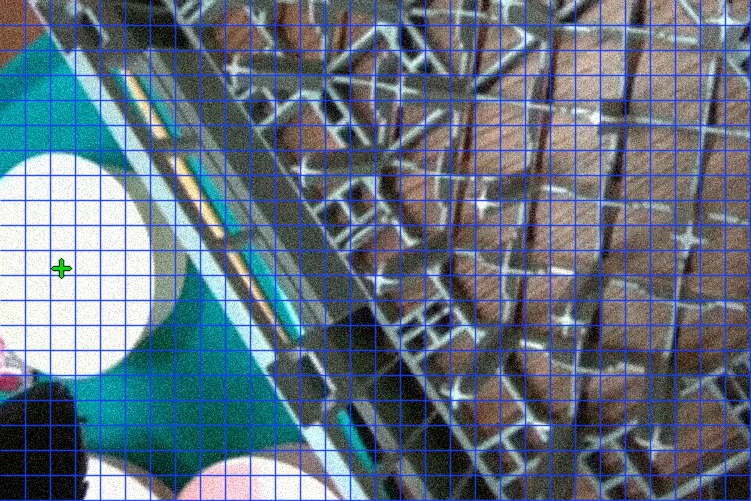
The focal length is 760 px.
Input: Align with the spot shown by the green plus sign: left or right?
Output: left
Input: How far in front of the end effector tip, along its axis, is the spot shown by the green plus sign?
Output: 0.267 m
